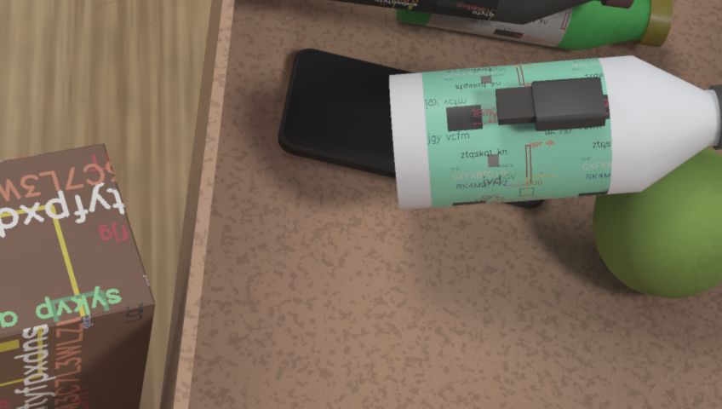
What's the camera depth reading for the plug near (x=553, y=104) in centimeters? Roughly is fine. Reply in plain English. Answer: Looking through the camera, the plug near (x=553, y=104) is about 54 centimetres away.
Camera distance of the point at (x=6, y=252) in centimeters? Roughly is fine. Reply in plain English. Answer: From where the picture was taken, the point at (x=6, y=252) is about 40 centimetres away.
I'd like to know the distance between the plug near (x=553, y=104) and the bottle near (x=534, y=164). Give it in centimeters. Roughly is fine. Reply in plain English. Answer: The segment joining the plug near (x=553, y=104) and the bottle near (x=534, y=164) has a length of 3 centimetres.
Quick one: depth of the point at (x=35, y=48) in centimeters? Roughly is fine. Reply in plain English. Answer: Judging by eye, the point at (x=35, y=48) is 66 centimetres from the camera.
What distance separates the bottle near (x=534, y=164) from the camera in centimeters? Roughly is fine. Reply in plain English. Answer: In camera coordinates, the bottle near (x=534, y=164) has a depth of 56 centimetres.
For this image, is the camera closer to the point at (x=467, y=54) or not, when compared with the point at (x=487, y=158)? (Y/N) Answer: N.
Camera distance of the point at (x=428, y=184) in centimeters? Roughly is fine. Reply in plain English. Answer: The distance between the lens and the point at (x=428, y=184) is 57 centimetres.
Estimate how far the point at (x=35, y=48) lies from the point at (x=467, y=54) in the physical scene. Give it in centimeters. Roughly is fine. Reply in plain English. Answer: The point at (x=467, y=54) and the point at (x=35, y=48) sit about 24 centimetres from each other.
